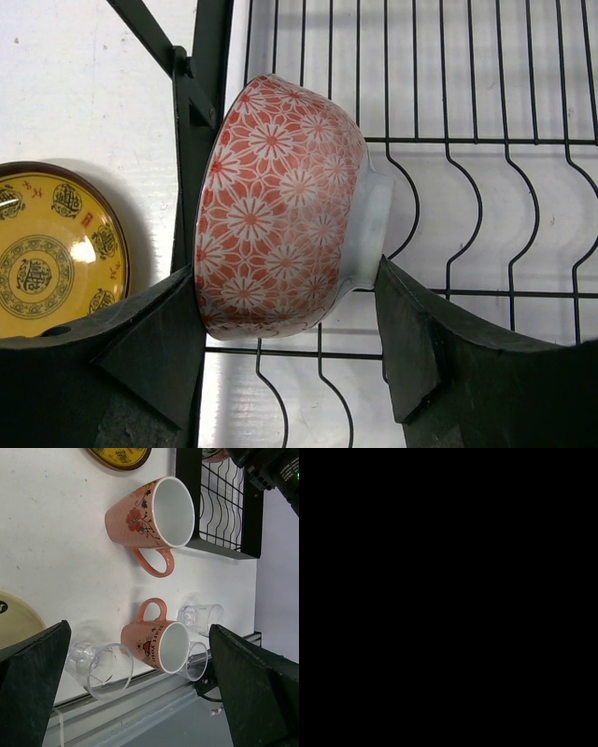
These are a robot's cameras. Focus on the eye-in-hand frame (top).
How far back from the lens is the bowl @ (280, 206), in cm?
Roughly 11.2cm.
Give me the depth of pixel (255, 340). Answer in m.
Its depth is about 0.227m.
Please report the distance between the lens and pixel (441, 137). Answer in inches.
9.6in, roughly.
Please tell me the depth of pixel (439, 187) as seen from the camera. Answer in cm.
23.7cm or so.
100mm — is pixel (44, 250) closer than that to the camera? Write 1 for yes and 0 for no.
0
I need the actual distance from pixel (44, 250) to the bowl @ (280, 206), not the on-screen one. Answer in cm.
21.2cm or so.
